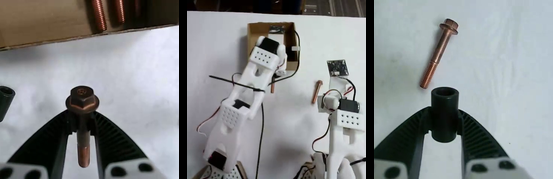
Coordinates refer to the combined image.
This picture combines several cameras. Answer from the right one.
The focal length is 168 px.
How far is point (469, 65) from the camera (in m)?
0.186
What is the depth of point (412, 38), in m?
0.182
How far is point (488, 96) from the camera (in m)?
0.188
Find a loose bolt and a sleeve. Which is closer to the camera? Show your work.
Loose bolt: pixel (439, 56), depth ≈ 17.7 cm
Sleeve: pixel (444, 106), depth ≈ 11.6 cm
Comparison: 11.6 < 17.7
Closer to the camera: sleeve
